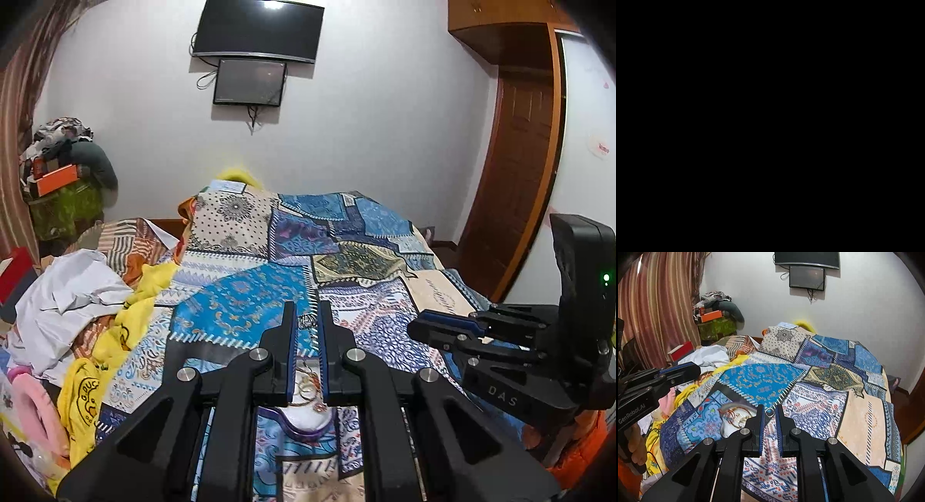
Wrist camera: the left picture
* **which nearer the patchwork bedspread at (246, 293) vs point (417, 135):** The patchwork bedspread at (246, 293).
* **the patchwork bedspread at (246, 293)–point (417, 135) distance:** 1.73 metres.
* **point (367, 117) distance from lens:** 1.38 metres.
